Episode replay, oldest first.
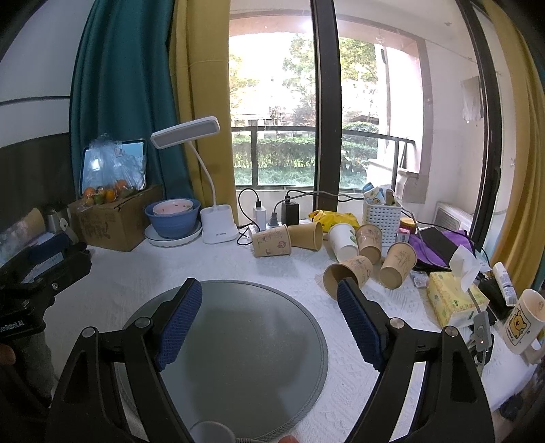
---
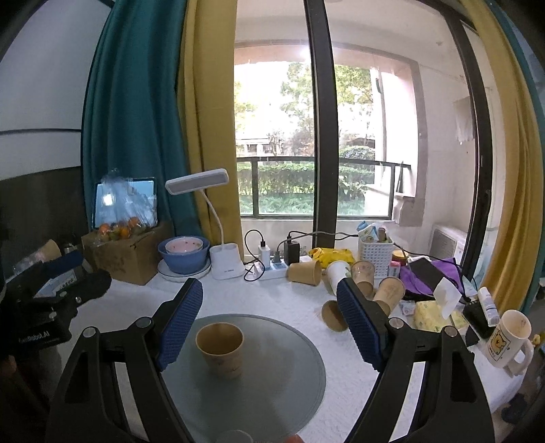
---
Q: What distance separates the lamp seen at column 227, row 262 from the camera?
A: The camera is 63.0 cm from the lamp seen at column 227, row 262.
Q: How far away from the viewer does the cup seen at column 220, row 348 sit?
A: It's about 30.2 cm away.
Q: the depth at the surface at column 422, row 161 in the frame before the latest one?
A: It's about 165.7 cm away.
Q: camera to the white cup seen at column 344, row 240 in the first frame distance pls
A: 44.3 cm from the camera.
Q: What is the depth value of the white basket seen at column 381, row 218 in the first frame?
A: Close to 48.3 cm.
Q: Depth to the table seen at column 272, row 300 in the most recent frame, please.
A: I'd say 50.0 cm.
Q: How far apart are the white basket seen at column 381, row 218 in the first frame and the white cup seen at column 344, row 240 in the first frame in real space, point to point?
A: It's about 13.8 cm.
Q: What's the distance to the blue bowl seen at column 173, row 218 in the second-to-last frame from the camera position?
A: The depth is 49.9 cm.
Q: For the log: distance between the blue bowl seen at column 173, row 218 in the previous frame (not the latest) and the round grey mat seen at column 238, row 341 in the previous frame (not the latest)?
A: About 35.8 cm, straight-line.
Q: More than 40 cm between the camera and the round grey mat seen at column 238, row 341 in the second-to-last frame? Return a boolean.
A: False
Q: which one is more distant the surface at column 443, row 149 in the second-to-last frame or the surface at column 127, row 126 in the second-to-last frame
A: It would be the surface at column 443, row 149 in the second-to-last frame.
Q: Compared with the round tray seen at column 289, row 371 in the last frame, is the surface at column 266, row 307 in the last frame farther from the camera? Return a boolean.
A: True
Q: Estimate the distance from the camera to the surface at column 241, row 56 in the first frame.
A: Roughly 142.6 cm from the viewpoint.
